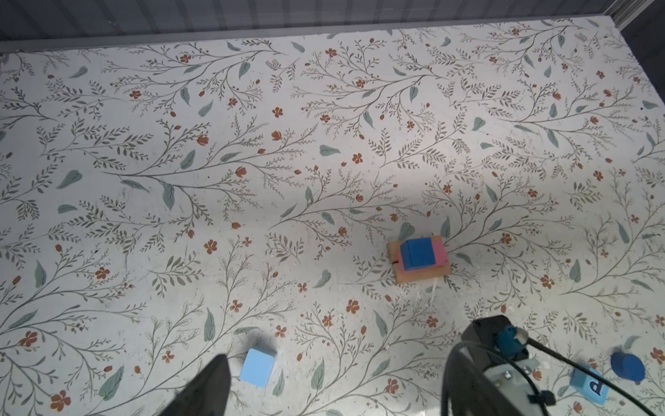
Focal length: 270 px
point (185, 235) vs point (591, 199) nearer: Point (185, 235).
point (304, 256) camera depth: 14.5 in.
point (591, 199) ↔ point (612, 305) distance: 6.0 in.
